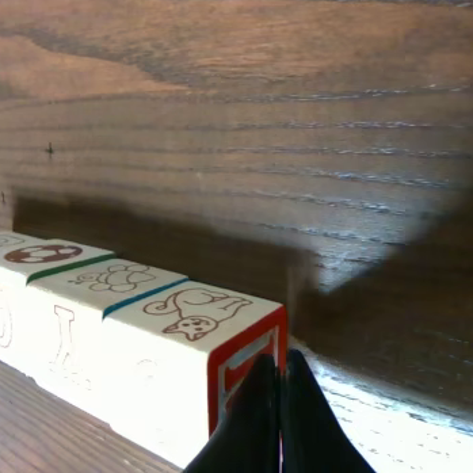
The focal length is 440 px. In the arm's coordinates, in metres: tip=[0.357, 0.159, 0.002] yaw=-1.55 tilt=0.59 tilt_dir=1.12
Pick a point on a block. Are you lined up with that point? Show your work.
Block: pixel (186, 338)
Going straight down, the gripper lands at: (298, 364)
Error right in the picture ≈ -0.012 m
Error up in the picture ≈ 0.013 m
Picture right, in the arm's axes = (cos(yaw), sin(yaw)) = (cos(-1.55), sin(-1.55)) = (0.021, -1.000)
Picture up, in the arm's axes = (-sin(yaw), cos(yaw)) = (1.000, 0.021)
Move = error right × picture right + error up × picture up = -0.012 × (0.021, -1.000) + 0.013 × (1.000, 0.021) = (0.013, 0.012) m
New position = tip + move = (0.357, 0.159) + (0.013, 0.012) = (0.370, 0.171) m
Length of the move = √(0.013² + 0.012²) = 0.018 m
Lined up (within 0.02 m)? 0.018 < 0.02, so yes
